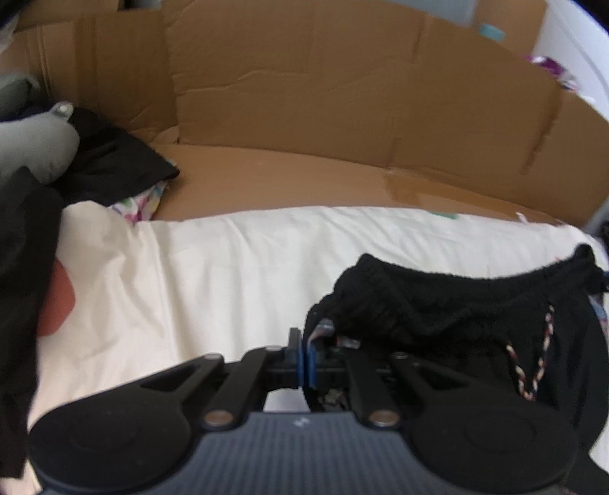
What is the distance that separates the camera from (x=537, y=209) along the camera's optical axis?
0.348 metres

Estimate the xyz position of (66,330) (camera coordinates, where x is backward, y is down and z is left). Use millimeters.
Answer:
(-158, 47, 181)

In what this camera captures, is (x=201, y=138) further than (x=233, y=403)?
Yes

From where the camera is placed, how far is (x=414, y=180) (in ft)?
1.173

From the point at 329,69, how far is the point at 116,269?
0.310 meters

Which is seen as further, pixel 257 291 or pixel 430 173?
pixel 430 173

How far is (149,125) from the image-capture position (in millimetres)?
340

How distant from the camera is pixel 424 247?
0.857ft

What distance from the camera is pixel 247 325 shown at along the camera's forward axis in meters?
0.203

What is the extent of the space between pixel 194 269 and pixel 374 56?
0.301 metres

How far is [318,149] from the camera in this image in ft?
1.188

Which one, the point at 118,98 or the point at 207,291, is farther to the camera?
the point at 118,98

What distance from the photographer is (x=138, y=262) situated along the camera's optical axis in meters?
0.210

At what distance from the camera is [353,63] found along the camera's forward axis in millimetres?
261

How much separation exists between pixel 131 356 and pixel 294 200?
0.752 ft

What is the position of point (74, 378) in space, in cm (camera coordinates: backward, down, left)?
(-14.9, 8.1, 16.9)

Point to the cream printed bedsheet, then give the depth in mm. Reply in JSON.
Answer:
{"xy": [190, 267], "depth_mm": 221}

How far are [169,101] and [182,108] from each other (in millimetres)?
24
